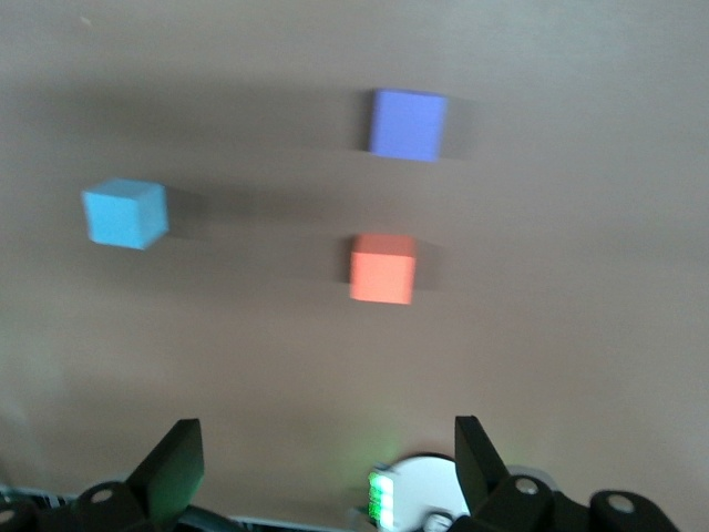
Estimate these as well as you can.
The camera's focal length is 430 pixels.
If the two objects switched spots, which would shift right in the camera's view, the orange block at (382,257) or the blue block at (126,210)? The blue block
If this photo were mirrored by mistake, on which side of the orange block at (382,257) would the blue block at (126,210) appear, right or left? Right
